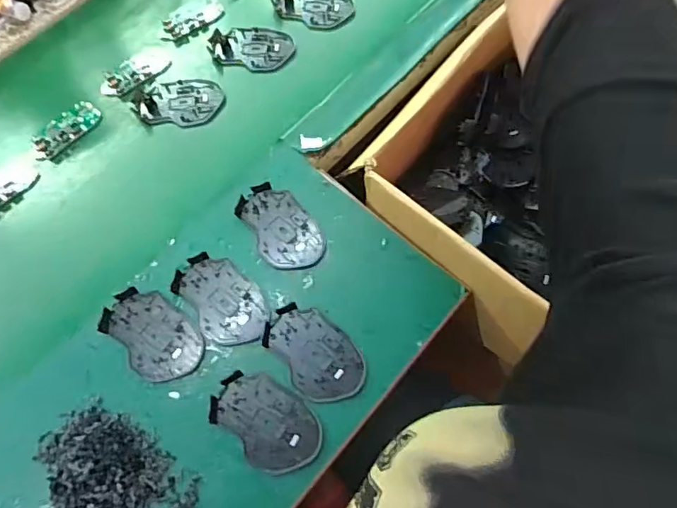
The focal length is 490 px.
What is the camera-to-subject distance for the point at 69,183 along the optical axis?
0.632 m

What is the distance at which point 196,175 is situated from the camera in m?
0.628

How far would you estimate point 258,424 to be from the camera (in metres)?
0.506

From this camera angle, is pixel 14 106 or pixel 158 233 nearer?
pixel 158 233

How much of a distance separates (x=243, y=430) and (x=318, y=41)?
1.705ft

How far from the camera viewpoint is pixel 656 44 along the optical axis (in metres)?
0.233

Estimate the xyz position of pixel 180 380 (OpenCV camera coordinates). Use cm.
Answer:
(-16.5, 13.3, 52.7)

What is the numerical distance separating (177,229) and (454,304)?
33.7cm

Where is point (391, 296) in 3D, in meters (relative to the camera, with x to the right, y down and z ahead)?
(0.060, 0.047, 0.553)

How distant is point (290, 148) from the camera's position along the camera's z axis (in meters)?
0.630

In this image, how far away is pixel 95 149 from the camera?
25.67 inches

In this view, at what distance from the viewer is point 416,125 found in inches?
23.99

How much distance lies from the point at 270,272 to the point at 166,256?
0.399ft

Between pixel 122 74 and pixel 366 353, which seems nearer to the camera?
pixel 366 353

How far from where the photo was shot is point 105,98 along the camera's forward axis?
2.211 ft

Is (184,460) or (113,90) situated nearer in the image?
(184,460)

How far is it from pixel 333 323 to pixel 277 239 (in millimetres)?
121

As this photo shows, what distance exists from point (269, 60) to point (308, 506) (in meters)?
0.560

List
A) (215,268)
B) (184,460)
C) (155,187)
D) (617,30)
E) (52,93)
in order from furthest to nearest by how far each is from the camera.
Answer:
(52,93) > (155,187) > (215,268) > (184,460) > (617,30)

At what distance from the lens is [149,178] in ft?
2.084

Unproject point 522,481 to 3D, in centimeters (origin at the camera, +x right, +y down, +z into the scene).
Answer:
(8.6, 10.6, 23.1)

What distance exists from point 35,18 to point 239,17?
0.302 meters

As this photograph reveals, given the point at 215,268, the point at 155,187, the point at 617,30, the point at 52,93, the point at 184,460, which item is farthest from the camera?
the point at 52,93
